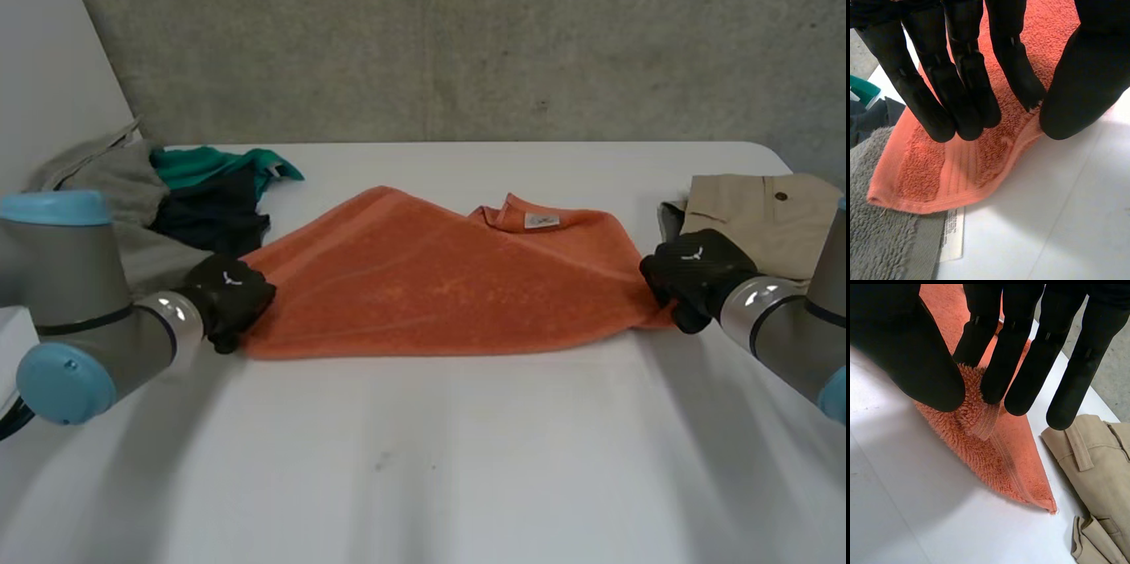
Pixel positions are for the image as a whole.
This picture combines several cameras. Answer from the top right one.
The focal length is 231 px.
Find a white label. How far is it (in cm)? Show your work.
Location: (951, 234)
Edge pixels: (950, 260), (956, 209)
Size in pixels = sqrt((956 - 950)^2 + (260 - 209)^2) = 51 px
Physical size ≈ 3.0 cm
Depth = focal length * physical size / size in pixels = 231 * 3.0 / 51 = 13.6 cm
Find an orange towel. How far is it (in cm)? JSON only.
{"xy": [945, 169], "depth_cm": 15.4}
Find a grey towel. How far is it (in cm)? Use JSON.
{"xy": [851, 222], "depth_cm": 13.2}
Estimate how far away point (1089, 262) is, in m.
0.093
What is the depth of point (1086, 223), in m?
0.101
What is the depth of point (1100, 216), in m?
0.099
